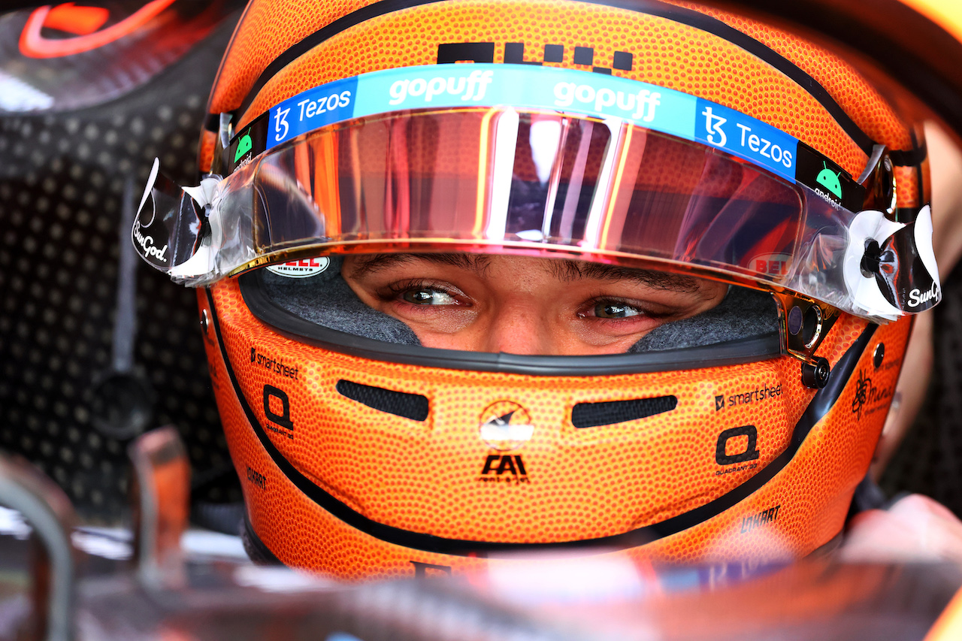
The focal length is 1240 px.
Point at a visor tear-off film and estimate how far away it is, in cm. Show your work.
Pixel: (559, 161)
Endpoints: (155, 167), (928, 213)
Size in pixels = √((928 − 155)² + (213 − 167)²) = 774 px
Physical size ≈ 26.5 cm
Distance from the camera = focal length × physical size ÷ size in pixels = 1240 × 26.5 ÷ 774 = 42.5 cm
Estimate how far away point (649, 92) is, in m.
0.419
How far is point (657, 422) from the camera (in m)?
0.425
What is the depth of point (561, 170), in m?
0.410
